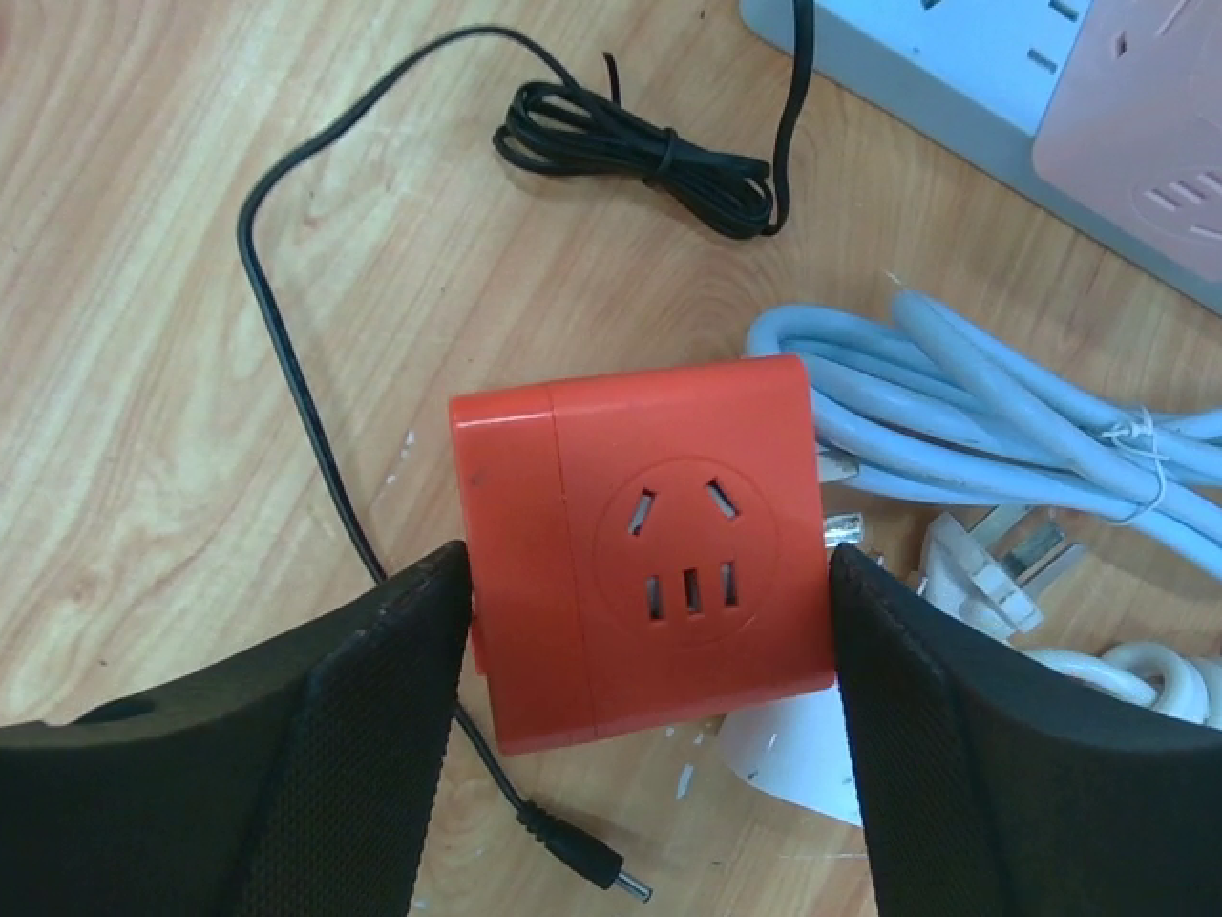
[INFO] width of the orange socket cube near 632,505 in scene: 2.1 inches
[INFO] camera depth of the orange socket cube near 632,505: 4.9 inches
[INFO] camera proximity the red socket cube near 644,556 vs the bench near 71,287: the red socket cube
